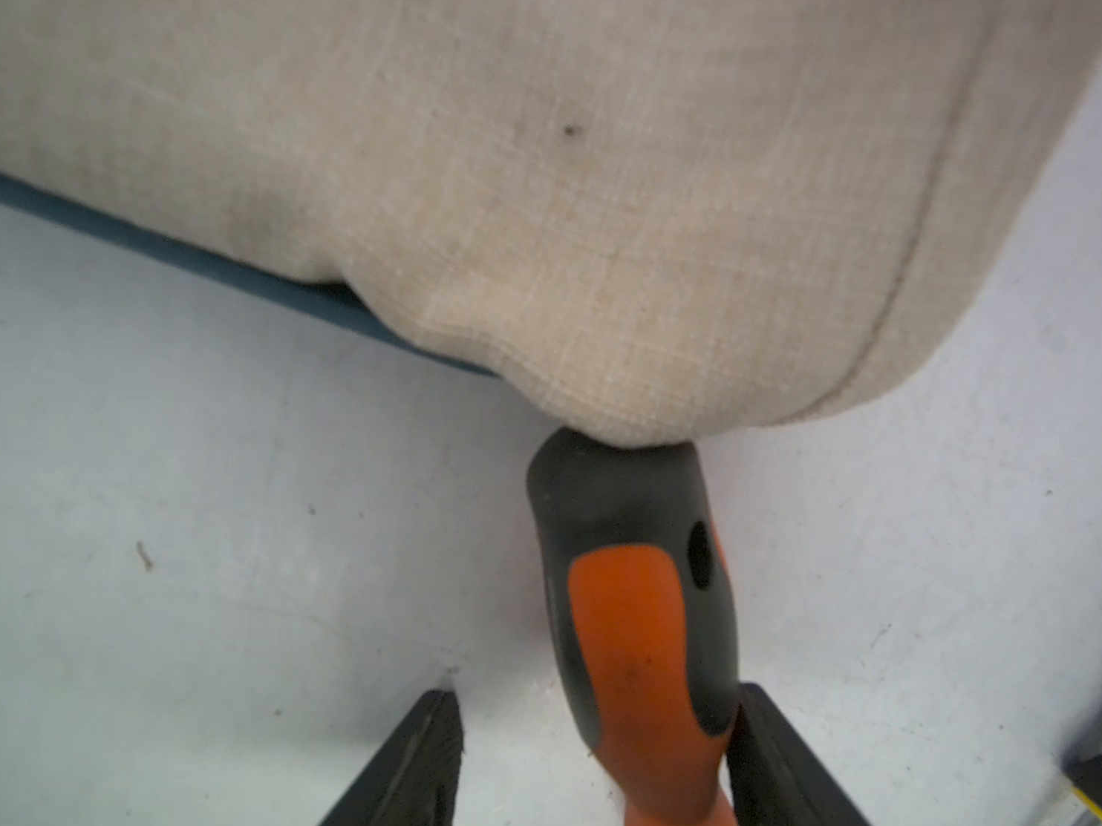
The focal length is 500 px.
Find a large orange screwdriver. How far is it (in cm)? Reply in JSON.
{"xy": [636, 576], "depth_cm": 6.5}
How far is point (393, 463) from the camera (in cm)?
8.4
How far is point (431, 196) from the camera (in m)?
0.061
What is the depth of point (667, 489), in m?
0.068
